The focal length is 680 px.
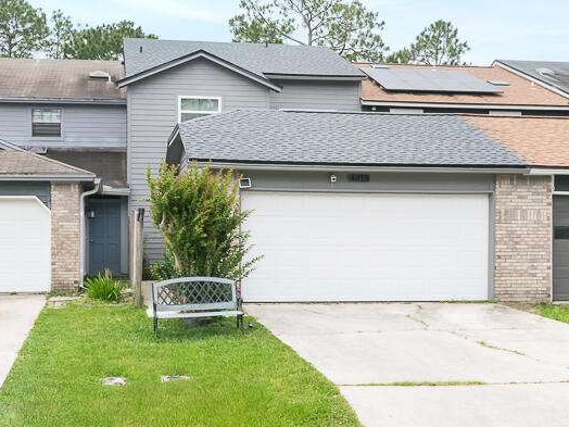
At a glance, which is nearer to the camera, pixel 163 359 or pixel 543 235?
pixel 163 359

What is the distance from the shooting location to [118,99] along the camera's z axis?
2284 cm

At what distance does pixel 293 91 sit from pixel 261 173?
9.45m

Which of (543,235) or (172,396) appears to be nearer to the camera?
(172,396)

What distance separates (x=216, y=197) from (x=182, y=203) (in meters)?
0.53

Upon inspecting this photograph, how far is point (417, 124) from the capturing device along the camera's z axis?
16.7m

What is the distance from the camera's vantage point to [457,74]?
26544 mm

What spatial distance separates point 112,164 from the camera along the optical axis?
72.1ft

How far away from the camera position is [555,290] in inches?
583

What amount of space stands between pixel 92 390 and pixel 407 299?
861 cm

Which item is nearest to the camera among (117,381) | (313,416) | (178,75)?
(313,416)

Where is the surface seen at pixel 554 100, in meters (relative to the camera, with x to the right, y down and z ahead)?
(9.80, -4.11, 24.77)

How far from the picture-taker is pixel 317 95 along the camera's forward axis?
2243 centimetres

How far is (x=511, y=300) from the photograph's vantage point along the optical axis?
14336 millimetres

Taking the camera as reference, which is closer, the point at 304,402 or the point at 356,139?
the point at 304,402

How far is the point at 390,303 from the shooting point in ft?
45.8

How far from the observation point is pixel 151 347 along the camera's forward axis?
30.0ft

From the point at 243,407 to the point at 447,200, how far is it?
9.24 m

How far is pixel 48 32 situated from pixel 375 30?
20794 mm

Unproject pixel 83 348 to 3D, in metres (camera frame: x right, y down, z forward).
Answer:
(-2.67, 1.78, 9.06)

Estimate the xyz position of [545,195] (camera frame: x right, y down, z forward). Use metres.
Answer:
(5.54, -0.40, 14.50)

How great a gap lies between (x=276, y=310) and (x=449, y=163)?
470 cm

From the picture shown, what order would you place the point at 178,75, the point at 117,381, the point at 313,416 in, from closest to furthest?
the point at 313,416 < the point at 117,381 < the point at 178,75
